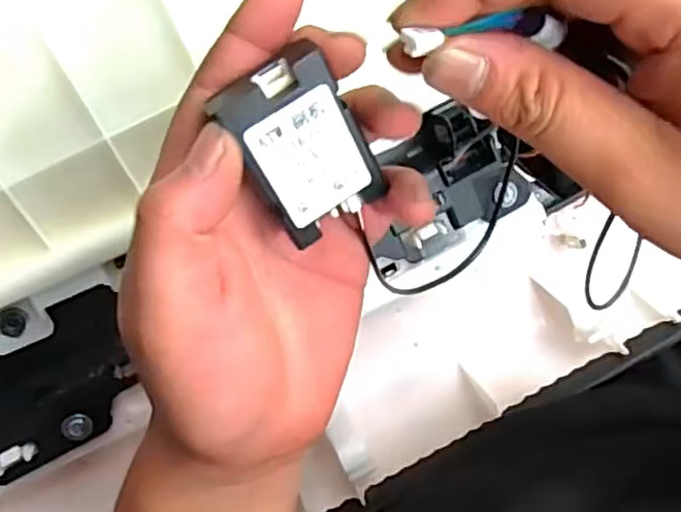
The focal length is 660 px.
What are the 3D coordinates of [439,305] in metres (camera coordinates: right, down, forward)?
(0.059, 0.029, 0.393)

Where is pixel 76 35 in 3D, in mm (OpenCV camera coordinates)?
(-110, -92, 277)

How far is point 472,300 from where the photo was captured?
39.2cm

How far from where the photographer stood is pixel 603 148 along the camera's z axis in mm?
166

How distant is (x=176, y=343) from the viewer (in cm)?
19.1

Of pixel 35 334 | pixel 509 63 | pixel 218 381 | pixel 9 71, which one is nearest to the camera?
pixel 509 63

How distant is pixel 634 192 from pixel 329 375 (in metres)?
0.128

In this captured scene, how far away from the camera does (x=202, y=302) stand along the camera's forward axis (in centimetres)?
19.4

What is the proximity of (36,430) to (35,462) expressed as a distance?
16 millimetres

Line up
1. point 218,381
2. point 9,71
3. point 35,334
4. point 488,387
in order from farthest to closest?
point 488,387 → point 35,334 → point 9,71 → point 218,381

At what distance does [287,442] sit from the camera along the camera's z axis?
23.8 centimetres

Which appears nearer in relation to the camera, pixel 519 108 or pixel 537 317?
pixel 519 108

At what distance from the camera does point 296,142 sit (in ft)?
0.671

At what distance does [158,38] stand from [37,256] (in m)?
0.117

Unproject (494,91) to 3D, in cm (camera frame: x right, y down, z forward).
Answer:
(4.1, -4.3, 17.3)

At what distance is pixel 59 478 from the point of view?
0.372 metres

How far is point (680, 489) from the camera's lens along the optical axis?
276mm

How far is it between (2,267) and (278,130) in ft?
0.606

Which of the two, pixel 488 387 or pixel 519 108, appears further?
pixel 488 387

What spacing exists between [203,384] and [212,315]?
2.1cm

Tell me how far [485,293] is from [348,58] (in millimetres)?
221

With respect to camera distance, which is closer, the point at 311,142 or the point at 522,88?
the point at 522,88

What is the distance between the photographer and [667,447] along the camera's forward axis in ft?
1.019
